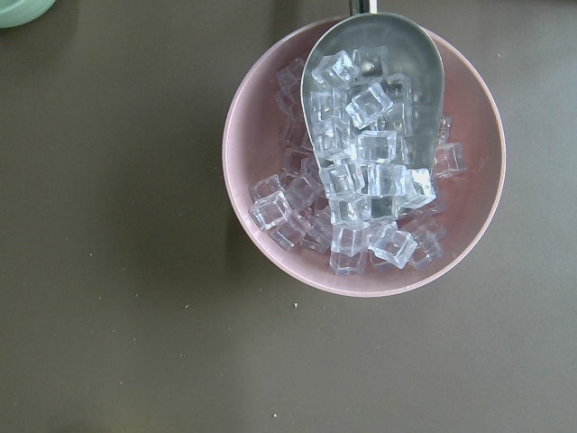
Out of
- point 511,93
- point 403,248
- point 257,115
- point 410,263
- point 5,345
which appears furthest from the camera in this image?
point 511,93

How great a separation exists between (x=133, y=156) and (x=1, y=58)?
0.153 meters

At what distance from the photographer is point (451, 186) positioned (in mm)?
346

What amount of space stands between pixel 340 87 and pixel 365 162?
56 millimetres

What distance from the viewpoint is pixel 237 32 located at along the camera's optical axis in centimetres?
39.0

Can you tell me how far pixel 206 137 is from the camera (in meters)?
0.384

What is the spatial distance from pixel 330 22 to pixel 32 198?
298 mm

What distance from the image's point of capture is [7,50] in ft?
1.251

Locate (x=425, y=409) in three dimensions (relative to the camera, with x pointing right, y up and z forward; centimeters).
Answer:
(12.4, -17.7, 37.9)

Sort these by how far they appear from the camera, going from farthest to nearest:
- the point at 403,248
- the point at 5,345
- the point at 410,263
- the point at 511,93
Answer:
the point at 511,93 > the point at 5,345 > the point at 410,263 > the point at 403,248

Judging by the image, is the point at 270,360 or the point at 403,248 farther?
the point at 270,360

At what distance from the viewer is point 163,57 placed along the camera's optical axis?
38.6 centimetres

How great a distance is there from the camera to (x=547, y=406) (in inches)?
15.08

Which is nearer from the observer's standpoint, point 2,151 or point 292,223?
point 292,223

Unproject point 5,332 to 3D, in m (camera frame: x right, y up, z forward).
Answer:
(-0.252, -0.104, 0.369)

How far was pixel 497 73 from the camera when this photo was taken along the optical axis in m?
0.397

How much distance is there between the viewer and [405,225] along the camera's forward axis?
0.337m

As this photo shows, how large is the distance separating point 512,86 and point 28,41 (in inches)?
17.92

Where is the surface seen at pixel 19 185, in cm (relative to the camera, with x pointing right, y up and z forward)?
(-24.4, 2.7, 37.6)

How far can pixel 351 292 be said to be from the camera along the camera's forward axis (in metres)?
0.285

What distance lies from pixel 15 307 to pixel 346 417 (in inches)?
12.29

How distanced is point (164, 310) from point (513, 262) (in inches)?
12.77
